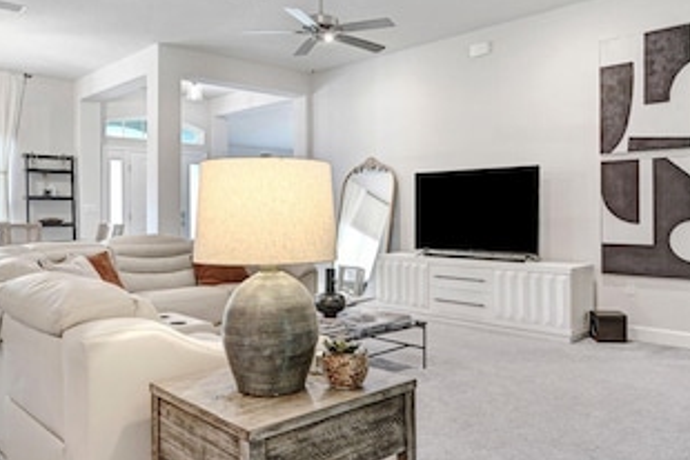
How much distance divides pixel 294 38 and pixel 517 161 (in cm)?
259

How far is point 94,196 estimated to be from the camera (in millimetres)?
8321

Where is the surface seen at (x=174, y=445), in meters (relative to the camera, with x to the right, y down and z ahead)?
(-0.46, 0.59, 1.71)

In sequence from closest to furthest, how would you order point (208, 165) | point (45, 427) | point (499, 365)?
point (208, 165) < point (45, 427) < point (499, 365)

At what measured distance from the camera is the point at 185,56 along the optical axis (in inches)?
257

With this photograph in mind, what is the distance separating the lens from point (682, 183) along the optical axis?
4647 mm

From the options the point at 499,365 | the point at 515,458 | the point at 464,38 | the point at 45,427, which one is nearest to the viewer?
the point at 45,427

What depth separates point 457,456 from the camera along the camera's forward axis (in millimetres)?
2718

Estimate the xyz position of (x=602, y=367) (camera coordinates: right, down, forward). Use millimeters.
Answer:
(1721, 916, 4159)

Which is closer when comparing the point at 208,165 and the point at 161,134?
the point at 208,165

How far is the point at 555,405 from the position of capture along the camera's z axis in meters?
3.40

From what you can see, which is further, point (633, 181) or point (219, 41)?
point (219, 41)

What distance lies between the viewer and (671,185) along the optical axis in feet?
15.4

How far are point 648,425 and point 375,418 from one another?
202 centimetres

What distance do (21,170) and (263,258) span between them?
7303 mm

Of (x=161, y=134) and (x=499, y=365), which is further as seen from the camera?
(x=161, y=134)

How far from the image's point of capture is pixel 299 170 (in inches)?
67.6

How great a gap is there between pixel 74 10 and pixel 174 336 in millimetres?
4399

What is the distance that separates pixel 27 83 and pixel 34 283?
260 inches

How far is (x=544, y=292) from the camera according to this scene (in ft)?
16.5

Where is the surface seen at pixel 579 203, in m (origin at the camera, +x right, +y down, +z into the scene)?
(2.00, -0.23, 5.26)

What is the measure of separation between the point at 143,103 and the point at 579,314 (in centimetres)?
684

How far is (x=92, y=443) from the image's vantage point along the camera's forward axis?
5.86 feet
